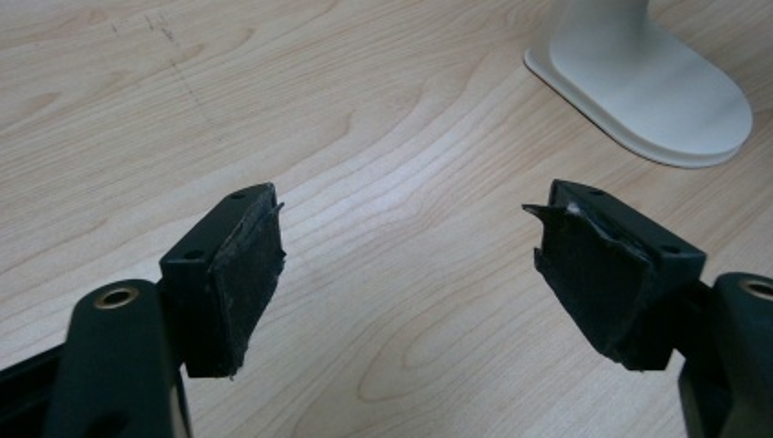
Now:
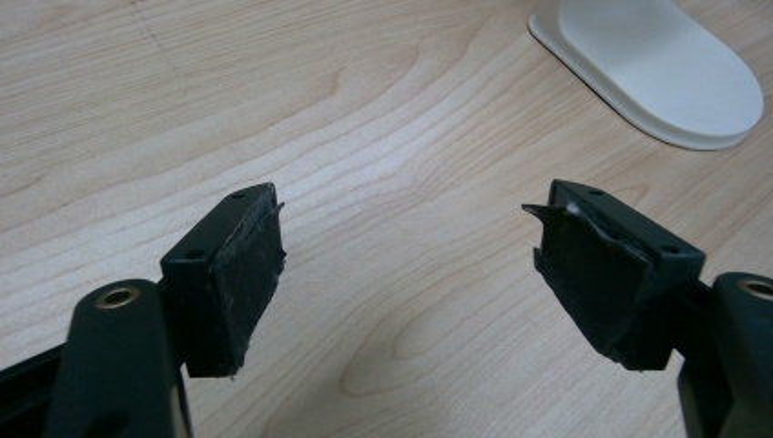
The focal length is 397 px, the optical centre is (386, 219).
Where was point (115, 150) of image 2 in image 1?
[163, 194]
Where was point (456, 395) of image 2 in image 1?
[460, 400]
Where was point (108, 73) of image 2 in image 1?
[155, 128]
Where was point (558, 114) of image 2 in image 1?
[553, 140]
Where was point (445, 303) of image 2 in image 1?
[449, 319]
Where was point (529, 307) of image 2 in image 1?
[526, 320]
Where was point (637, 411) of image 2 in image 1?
[628, 414]
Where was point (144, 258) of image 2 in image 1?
hidden
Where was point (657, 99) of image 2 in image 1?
[646, 122]
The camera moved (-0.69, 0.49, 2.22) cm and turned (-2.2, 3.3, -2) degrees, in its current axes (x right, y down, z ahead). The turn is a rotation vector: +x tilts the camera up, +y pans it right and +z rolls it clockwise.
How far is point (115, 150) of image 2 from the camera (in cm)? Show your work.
Same point in image 1: (163, 194)
Lens distortion: small
Without the rotation = (163, 194) rotated by (2.2, -3.3, 2) degrees = (132, 169)
Shift in y = 169 - 150 = 19 px
Pixels from centre = 169 - 219 = -50 px
Depth = (focal length × move down - pixels from centre × move ahead) / shift = (397 × 0.49 - (-50) × 2.22) / 19 = (194.53 - (-111)) / 19 = 305.53 / 19 = 16.1 cm
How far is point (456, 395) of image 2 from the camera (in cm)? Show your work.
Same point in image 1: (460, 400)
Lens distortion: small
Without the rotation = (460, 400) rotated by (2.2, -3.3, 2) degrees = (430, 382)
Shift in x = 430 - 456 = -26 px
Pixels from centre = 430 - 386 = 44 px
Depth = (focal length × move right - pixels from centre × move ahead) / shift = (397 × (-0.69) - 44 × 2.22) / (-26) = (-273.93 - 97.68) / (-26) = -371.61 / (-26) = 14.3 cm
